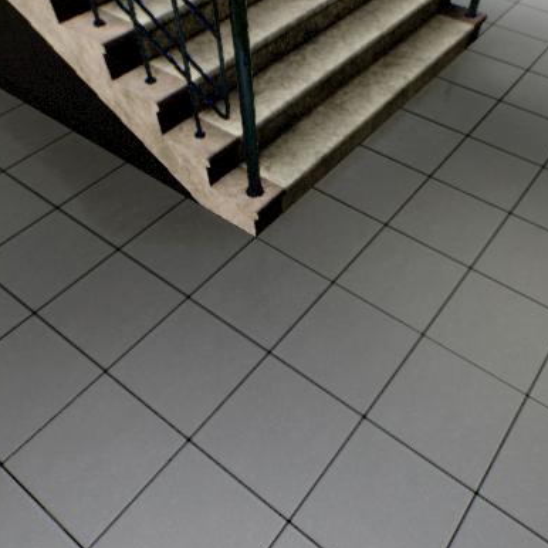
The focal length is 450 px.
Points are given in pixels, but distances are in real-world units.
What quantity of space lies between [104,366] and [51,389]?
222 mm

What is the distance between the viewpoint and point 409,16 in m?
3.23

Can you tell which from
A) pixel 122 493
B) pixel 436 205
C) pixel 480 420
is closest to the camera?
pixel 122 493

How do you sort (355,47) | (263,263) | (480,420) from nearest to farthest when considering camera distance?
(480,420) < (263,263) < (355,47)

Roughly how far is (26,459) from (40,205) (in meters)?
1.46

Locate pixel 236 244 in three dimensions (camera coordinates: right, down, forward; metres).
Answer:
(-0.19, -0.14, 2.42)

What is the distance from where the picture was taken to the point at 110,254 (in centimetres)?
241

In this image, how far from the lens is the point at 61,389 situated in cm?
193

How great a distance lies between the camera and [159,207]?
262cm

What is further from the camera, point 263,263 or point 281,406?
point 263,263

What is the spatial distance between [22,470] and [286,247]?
1.51m

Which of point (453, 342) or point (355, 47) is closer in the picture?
point (453, 342)

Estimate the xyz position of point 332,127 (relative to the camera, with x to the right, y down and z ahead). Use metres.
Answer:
(0.35, -0.84, 2.74)

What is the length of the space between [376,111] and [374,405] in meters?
1.84

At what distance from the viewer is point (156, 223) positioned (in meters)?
2.54

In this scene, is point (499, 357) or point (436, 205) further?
point (436, 205)

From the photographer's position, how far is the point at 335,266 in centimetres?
230

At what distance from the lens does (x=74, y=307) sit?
7.22 ft

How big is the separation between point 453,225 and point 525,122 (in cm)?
115

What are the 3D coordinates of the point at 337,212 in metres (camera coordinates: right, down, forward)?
(0.36, -0.33, 2.55)

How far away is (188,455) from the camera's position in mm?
1721

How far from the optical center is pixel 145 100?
7.63 ft

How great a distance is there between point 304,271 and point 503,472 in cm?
125
